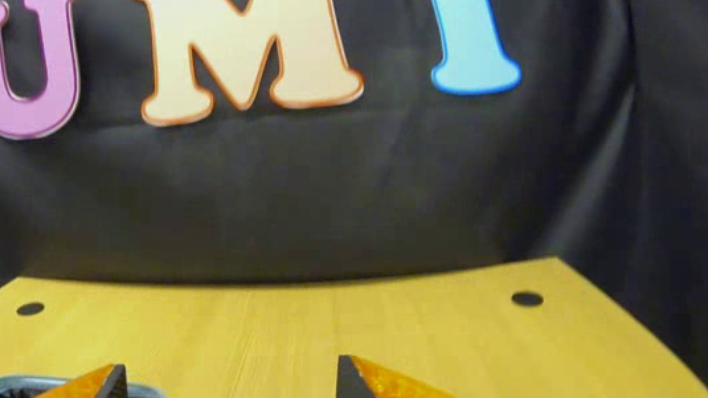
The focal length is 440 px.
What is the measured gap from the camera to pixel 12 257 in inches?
24.98

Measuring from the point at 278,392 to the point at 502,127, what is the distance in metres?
0.598

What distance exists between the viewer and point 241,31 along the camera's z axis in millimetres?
610

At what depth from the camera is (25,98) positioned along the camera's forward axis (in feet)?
1.807

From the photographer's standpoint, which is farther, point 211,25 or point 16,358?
point 211,25

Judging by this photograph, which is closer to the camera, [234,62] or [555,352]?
[555,352]

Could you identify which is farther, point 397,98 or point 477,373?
point 397,98

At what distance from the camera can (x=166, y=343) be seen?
0.539 meters

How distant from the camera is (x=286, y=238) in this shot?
71.2cm

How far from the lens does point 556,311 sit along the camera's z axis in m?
0.627

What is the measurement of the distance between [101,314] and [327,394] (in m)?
0.414

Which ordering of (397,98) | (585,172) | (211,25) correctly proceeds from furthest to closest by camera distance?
(585,172) → (397,98) → (211,25)

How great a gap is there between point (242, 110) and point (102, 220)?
0.336m

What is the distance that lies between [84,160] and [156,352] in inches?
15.30

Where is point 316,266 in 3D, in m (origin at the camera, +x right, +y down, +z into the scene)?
(-0.062, 0.136, 0.739)

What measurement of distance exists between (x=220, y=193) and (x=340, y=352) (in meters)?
0.347

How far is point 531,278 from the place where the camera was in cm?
75.1

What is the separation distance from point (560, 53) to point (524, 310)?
0.529 metres

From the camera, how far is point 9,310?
21.49 inches

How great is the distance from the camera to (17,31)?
1.698 feet

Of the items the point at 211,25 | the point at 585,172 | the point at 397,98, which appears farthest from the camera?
the point at 585,172

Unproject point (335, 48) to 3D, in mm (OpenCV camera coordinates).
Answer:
(-18, -276, 647)

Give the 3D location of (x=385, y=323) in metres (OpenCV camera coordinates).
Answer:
(0.058, 0.214, 0.625)
